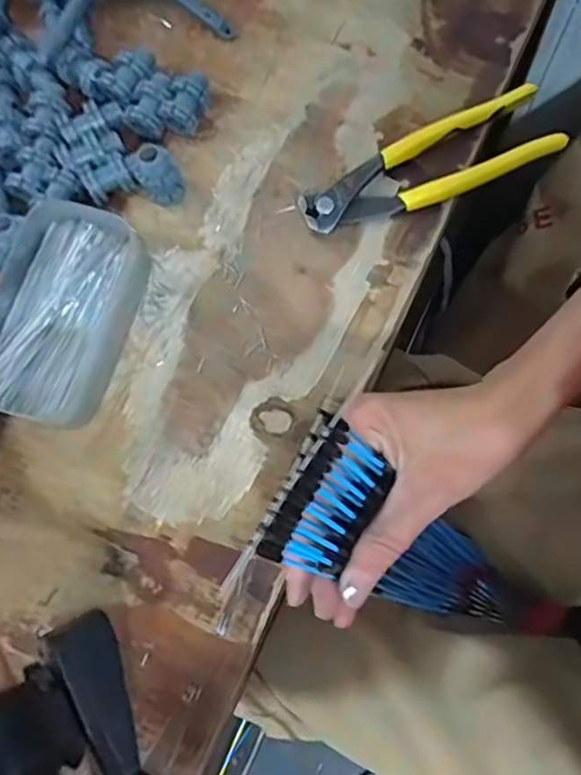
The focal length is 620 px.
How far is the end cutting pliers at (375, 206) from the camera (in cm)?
37.5
